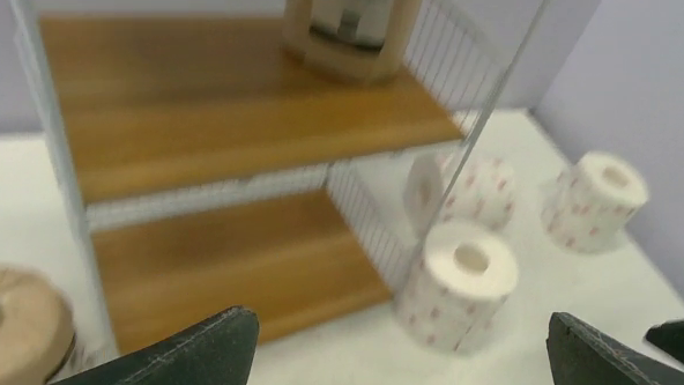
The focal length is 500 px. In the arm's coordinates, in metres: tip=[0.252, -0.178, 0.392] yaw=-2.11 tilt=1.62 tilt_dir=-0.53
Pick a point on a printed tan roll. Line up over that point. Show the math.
Printed tan roll: pixel (349, 17)
Where the gripper would land: below the picture
Error right in the picture ~ -0.035 m
Error up in the picture ~ 0.314 m
Picture right, in the arm's axes = (cos(yaw), sin(yaw)) = (cos(-2.11), sin(-2.11)) = (-0.513, -0.858)
Picture up, in the arm's axes = (-sin(yaw), cos(yaw)) = (0.858, -0.513)
Move = error right * picture right + error up * picture up = -0.035 * (-0.513, -0.858) + 0.314 * (0.858, -0.513) = (0.287, -0.131) m
Target = tip + move = (0.252, -0.178) + (0.287, -0.131) = (0.539, -0.309) m
Distance to move = sqrt(0.287**2 + (-0.131)**2) = 0.315 m
Lined up before moving (within 0.02 m)? 0.315 >= 0.02, so no
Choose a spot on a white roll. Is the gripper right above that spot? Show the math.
White roll: pixel (461, 281)
Where the gripper would land: below the picture
Error right in the picture ~ 0.137 m
Error up in the picture ~ 0.248 m
Picture right, in the arm's axes = (cos(yaw), sin(yaw)) = (cos(-2.11), sin(-2.11)) = (-0.513, -0.858)
Picture up, in the arm's axes = (-sin(yaw), cos(yaw)) = (0.858, -0.513)
Move = error right * picture right + error up * picture up = 0.137 * (-0.513, -0.858) + 0.248 * (0.858, -0.513) = (0.143, -0.245) m
Target = tip + move = (0.252, -0.178) + (0.143, -0.245) = (0.395, -0.423) m
Distance to move = sqrt(0.143**2 + (-0.245)**2) = 0.284 m
Lined up (within 0.02 m)? 0.284 >= 0.02, so no
